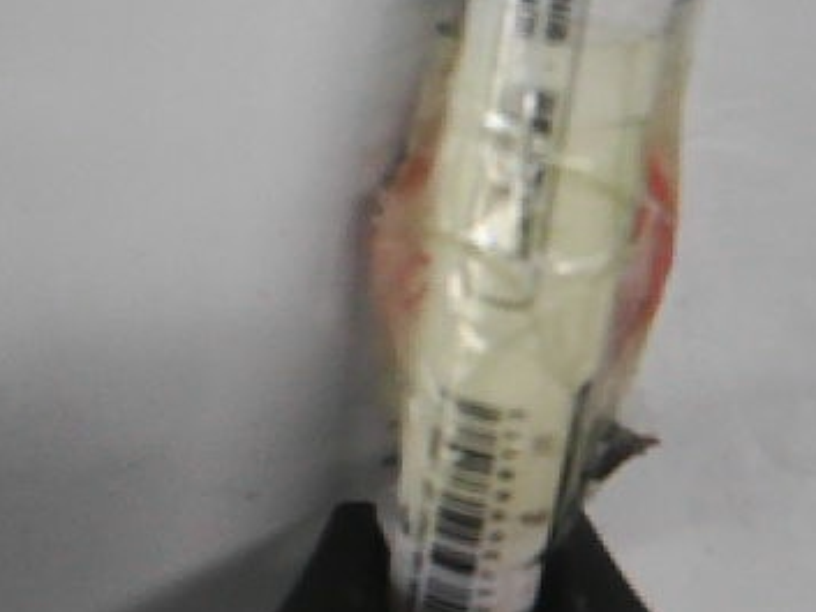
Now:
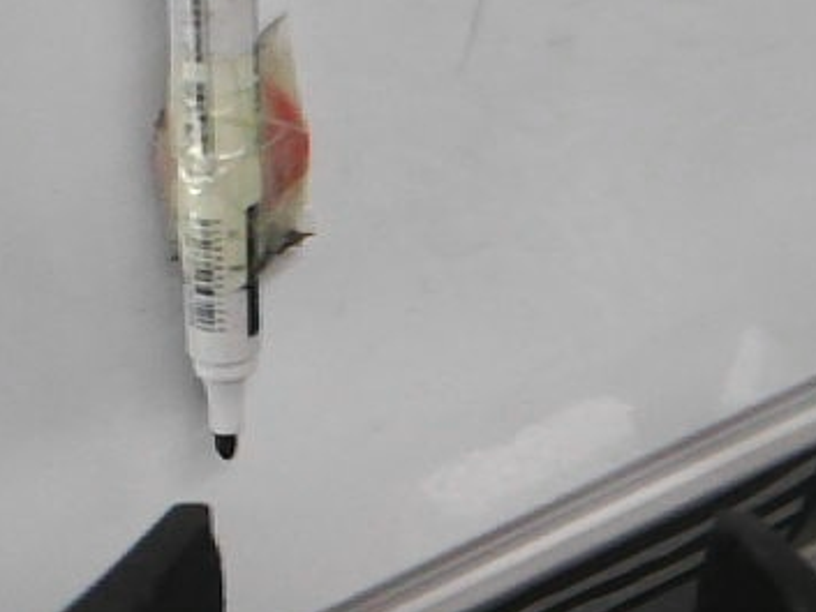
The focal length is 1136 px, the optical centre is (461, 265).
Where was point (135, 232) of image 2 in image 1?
[301, 361]
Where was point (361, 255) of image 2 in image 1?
[678, 457]
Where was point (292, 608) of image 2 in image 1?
out of view
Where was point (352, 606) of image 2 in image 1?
out of view
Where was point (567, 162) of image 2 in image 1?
out of view
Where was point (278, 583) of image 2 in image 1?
out of view
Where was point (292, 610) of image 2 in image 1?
out of view
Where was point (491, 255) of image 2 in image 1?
out of view
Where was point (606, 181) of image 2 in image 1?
out of view
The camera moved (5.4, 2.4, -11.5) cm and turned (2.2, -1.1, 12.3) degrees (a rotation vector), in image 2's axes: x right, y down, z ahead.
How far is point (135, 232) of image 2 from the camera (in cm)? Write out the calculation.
Match in image 1: (301, 361)
Lens distortion: small
Without the rotation = (301, 361) rotated by (-2.2, 1.1, -12.3) degrees = (351, 434)
Parallax in x = 351 - 135 = 216 px
Pixels from centre = 351 - 461 = -110 px
Depth = (focal length · move right - pixels from centre · move ahead) / parallax = (1136 · 5.4 - (-110) · (-11.5)) / 216 = (6134.4 - 1265) / 216 = 4869.4 / 216 = 22.5 cm
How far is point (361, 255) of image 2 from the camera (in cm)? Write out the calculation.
Match in image 1: (678, 457)
Lens distortion: small
Without the rotation = (678, 457) rotated by (-2.2, 1.1, -12.3) degrees = (743, 449)
Parallax in x = 743 - 361 = 382 px
Pixels from centre = 743 - 461 = 282 px
Depth = (focal length · move right - pixels from centre · move ahead) / parallax = (1136 · 5.4 - 282 · (-11.5)) / 382 = (6134.4 - (-3243)) / 382 = 9377.4 / 382 = 24.5 cm
